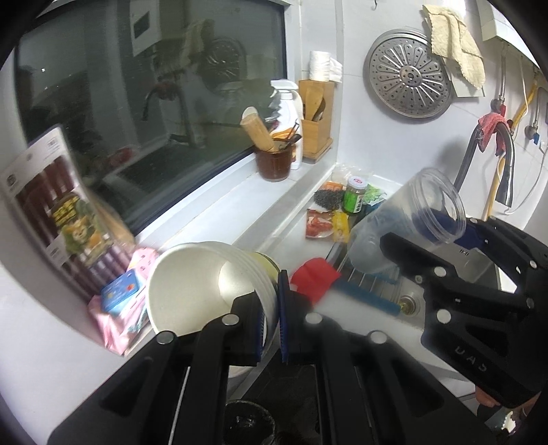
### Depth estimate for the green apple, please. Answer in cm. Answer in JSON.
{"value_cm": null}

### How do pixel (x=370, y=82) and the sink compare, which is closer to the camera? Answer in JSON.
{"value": "pixel (x=370, y=82)"}

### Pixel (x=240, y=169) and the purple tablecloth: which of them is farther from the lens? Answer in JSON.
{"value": null}

